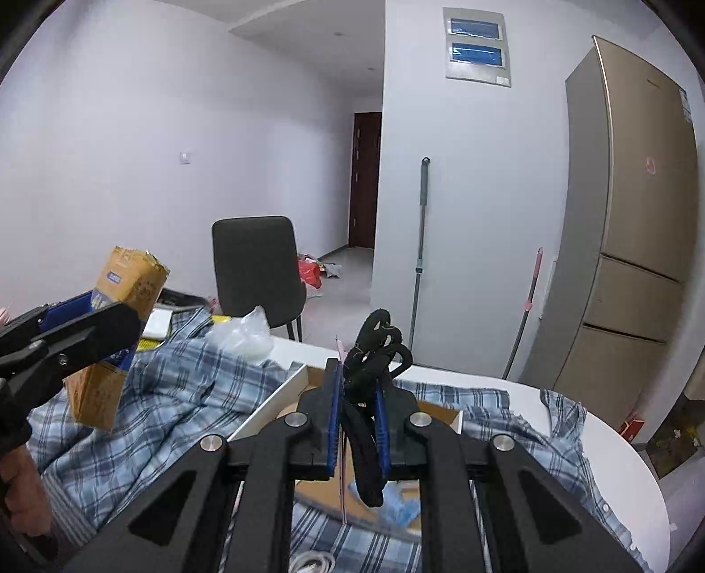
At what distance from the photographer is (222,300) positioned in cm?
113.6

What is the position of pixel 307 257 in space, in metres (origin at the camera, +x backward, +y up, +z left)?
(-2.943, 0.318, 0.488)

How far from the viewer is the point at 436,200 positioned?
1.247 metres

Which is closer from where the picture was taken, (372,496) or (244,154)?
(372,496)

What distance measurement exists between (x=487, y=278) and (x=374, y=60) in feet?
8.437

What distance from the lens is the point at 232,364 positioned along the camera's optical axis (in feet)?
1.275

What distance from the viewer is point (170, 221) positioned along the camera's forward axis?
1.493 meters

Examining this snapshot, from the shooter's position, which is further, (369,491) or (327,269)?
(327,269)

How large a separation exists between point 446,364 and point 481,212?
33.91 inches

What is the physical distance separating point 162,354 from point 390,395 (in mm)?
400

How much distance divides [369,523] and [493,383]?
1.162 ft

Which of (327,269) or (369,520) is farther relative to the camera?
(327,269)

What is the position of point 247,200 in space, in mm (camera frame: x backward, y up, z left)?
(-2166, 745, 896)

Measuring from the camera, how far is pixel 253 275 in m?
1.101

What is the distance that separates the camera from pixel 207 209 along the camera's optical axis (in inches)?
69.83

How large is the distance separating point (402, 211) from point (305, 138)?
6.702 feet

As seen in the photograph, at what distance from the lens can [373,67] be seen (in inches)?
93.83

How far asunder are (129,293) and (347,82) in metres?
3.949

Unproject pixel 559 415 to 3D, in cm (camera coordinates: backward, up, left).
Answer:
(-32.0, -21.0, -34.3)

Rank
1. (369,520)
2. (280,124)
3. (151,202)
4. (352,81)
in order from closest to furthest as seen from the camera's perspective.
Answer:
(369,520), (151,202), (280,124), (352,81)

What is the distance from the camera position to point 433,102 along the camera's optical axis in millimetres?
1085

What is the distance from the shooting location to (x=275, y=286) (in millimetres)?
1164

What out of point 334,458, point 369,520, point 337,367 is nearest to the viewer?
point 334,458
